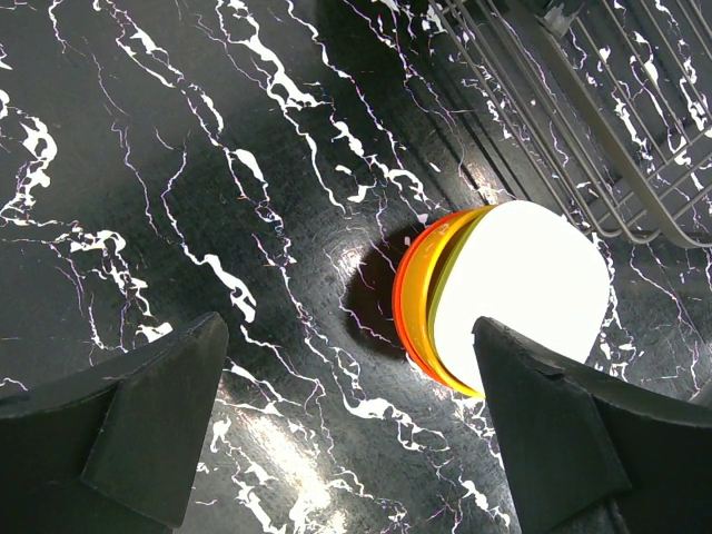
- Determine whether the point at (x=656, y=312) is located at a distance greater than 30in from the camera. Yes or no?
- No.
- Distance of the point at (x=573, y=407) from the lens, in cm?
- 8.5cm.
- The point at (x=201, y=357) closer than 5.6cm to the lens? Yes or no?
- No.
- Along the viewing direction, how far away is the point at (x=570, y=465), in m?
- 0.086m.
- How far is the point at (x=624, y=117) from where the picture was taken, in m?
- 0.363m.
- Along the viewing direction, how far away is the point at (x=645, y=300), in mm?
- 364mm.
